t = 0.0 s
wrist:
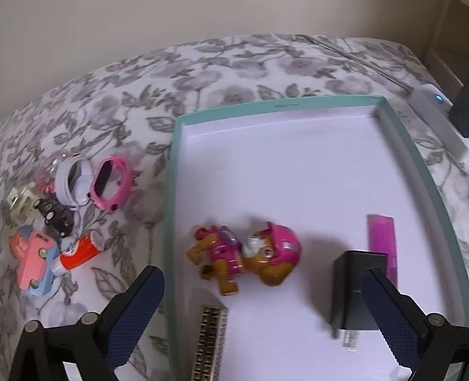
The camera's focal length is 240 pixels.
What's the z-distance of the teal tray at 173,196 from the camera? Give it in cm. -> 19.9 centimetres
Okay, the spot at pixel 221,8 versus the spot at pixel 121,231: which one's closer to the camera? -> the spot at pixel 121,231
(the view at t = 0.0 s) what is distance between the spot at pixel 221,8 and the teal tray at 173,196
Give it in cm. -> 38.0 centimetres
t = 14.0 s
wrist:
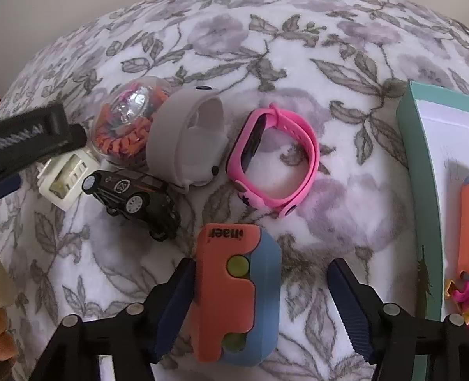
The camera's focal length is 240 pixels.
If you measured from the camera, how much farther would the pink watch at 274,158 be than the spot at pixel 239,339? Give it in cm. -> 5.2 centimetres
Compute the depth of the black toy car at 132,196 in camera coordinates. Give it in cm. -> 11.9 centimetres
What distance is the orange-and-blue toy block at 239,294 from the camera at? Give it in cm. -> 9.6 centimetres
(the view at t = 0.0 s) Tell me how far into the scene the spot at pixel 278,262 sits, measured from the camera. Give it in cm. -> 14.6 centimetres
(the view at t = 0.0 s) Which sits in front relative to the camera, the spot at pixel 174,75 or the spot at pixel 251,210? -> the spot at pixel 251,210
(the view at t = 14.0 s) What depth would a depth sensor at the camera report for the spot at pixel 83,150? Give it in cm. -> 15.8 centimetres
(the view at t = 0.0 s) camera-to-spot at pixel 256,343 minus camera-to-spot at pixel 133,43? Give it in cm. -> -26.0 centimetres
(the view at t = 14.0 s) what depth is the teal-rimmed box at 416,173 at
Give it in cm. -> 10.8 centimetres
